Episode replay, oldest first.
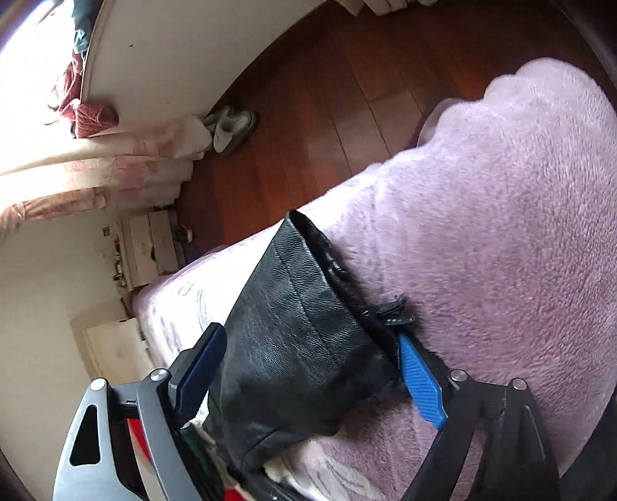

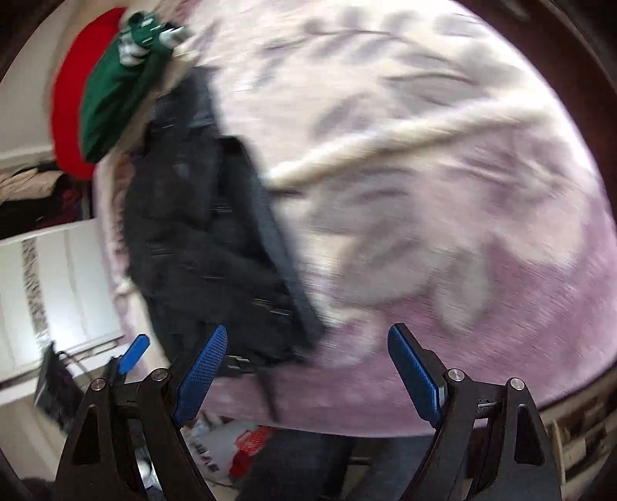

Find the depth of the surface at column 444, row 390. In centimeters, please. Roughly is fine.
6 cm.
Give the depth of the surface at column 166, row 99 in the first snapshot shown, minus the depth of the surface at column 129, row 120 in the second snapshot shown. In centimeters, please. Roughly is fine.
12 cm.
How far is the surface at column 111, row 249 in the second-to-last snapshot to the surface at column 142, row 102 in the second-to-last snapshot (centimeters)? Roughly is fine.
67 cm.
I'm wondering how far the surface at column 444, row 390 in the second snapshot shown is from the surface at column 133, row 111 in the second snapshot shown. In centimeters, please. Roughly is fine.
70 cm.
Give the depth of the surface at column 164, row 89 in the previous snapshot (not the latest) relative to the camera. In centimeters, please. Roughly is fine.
48 cm.
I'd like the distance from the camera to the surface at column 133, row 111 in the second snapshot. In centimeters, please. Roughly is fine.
38 cm.
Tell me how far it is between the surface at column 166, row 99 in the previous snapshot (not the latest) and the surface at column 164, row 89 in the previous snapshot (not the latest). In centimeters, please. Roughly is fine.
4 cm.
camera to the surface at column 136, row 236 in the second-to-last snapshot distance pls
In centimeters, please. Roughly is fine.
92 cm.
